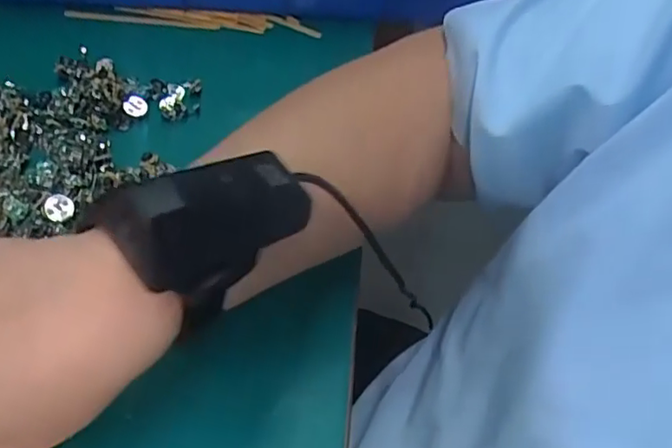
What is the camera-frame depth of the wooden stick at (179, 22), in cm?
47.5
